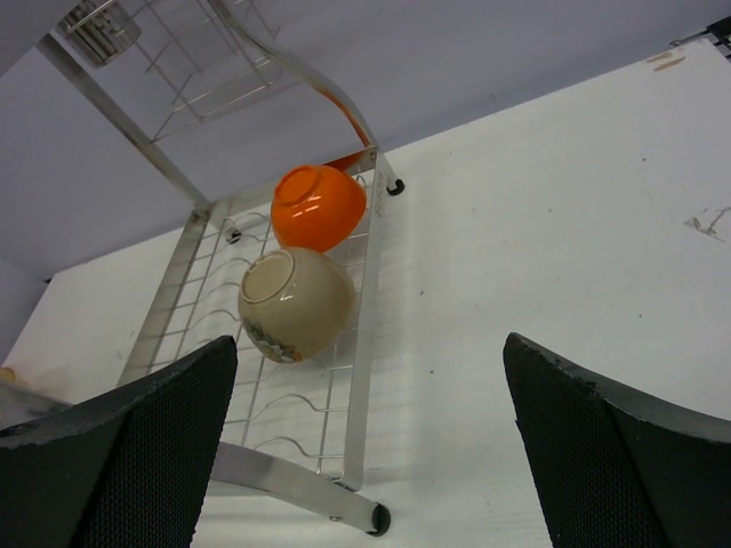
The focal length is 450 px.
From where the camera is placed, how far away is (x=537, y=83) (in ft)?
1.853

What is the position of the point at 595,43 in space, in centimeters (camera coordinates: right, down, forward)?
(26.1, -28.1, 52.5)

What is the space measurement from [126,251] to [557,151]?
717 millimetres

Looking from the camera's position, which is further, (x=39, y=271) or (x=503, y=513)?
(x=39, y=271)

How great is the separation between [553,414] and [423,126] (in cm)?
56.4

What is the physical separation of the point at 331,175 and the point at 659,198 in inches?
12.42

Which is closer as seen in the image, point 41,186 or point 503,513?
point 503,513

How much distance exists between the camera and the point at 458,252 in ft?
1.529

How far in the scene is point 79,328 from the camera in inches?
27.87

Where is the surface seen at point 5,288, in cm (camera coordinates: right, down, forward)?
(-68.9, 1.3, 82.7)

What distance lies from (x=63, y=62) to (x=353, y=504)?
51.2cm

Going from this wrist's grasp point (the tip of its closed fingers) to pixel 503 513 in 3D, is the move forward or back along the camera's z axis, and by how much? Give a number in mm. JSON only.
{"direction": "forward", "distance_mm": 163}

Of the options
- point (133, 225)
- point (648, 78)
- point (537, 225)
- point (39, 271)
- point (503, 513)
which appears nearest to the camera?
point (503, 513)

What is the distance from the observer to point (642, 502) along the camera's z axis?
7.2 centimetres

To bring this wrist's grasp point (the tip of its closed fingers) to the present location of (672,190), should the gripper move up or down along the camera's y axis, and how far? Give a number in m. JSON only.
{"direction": "up", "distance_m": 0.100}

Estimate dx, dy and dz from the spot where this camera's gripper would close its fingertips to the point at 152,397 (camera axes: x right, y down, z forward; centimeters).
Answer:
(-4.5, 0.6, -5.7)

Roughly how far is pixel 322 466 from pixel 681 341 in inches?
11.92

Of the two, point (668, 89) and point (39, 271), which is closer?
point (668, 89)

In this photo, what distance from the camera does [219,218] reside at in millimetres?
626

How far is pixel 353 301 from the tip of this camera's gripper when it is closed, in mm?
278

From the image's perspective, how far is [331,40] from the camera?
1.724ft

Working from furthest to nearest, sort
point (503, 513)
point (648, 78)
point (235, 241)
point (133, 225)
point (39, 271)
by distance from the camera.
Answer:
point (39, 271)
point (133, 225)
point (235, 241)
point (648, 78)
point (503, 513)

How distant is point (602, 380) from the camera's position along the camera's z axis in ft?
0.327

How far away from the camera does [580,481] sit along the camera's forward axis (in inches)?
3.71

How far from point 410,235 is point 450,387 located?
0.192m

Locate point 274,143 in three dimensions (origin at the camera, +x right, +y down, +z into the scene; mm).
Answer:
(-142, -196, 637)

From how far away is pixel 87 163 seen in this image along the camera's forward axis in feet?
2.223
